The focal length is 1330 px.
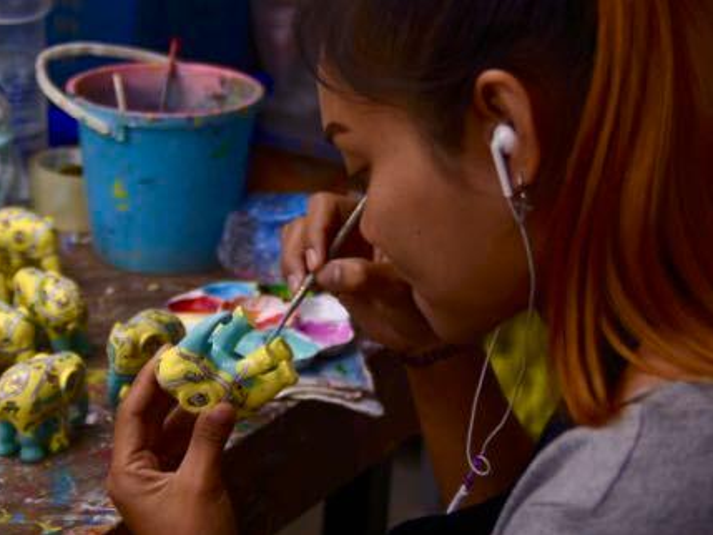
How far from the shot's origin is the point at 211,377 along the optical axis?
44.7 inches

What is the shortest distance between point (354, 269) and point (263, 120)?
112cm

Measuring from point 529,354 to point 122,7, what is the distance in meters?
1.05

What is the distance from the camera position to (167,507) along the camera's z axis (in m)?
1.06

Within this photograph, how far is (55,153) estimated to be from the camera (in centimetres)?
194

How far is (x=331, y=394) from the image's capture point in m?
1.44

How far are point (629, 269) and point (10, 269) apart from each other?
89 centimetres

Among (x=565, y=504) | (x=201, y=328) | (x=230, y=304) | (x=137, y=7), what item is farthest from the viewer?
(x=137, y=7)

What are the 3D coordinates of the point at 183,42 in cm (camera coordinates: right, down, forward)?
(-28, -37, 217)

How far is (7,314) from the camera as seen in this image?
1349 mm

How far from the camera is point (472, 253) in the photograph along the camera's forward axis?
915 mm

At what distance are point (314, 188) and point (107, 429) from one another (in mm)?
888

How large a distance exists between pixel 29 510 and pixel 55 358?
16 centimetres

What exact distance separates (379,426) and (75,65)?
2.85 ft

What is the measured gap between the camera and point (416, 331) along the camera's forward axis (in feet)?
4.19

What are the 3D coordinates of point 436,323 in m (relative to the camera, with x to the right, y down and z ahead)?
(0.06, 0.04, 0.98)

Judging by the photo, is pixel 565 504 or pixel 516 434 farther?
pixel 516 434

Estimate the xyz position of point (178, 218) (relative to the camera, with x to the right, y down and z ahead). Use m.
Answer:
(-0.23, -0.06, 1.73)

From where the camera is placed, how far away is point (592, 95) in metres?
0.84

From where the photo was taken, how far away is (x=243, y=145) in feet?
5.76

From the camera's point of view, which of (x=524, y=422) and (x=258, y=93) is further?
(x=258, y=93)

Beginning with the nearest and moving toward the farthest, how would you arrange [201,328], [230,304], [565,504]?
[565,504]
[201,328]
[230,304]

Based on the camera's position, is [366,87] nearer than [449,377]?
Yes
